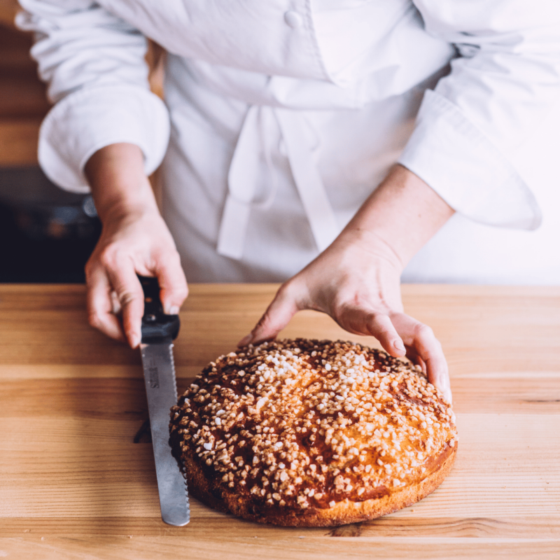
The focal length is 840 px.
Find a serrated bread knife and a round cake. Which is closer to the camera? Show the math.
Serrated bread knife: pixel (162, 400), depth ≈ 74.9 cm
Round cake: pixel (312, 433), depth ≈ 67.4 cm
Depths: 67.4 < 74.9
Answer: round cake
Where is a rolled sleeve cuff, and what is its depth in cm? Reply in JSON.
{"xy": [467, 168], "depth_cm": 83.1}
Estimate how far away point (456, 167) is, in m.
0.83
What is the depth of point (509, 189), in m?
0.85
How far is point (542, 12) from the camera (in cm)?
77.1
